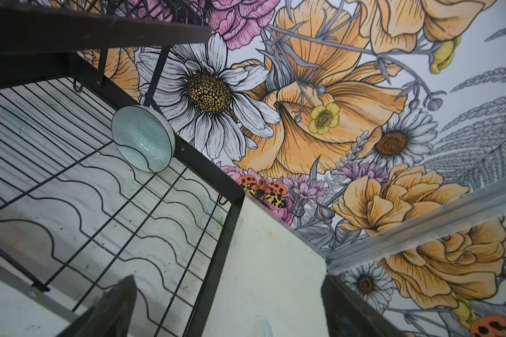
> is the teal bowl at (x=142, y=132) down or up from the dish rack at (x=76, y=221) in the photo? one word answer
up
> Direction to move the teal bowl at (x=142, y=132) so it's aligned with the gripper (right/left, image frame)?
right
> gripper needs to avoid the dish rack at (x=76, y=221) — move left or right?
right
